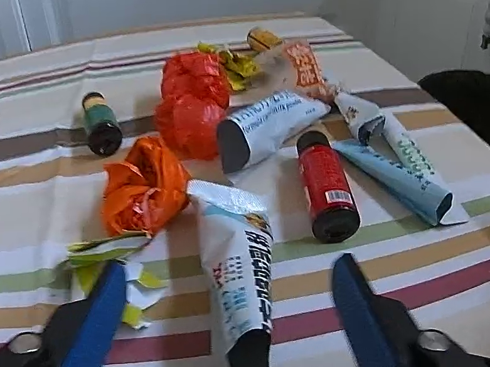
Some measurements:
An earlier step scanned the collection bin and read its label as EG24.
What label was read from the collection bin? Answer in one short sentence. The collection bin's label was read as EG24.
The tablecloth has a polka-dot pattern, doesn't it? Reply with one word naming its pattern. Striped
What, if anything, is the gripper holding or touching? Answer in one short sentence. The gripper isn't clearly holding anything, though a printed packet lies between its open fingers.
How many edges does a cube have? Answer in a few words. Twelve edges
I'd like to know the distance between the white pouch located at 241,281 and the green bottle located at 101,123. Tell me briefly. ~15.3 centimeters
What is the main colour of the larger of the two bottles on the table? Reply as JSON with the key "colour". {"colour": "red"}
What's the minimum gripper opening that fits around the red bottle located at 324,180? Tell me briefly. Just about 2.2 centimeters.
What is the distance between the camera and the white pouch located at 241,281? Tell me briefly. Approximately 12.7 centimeters.
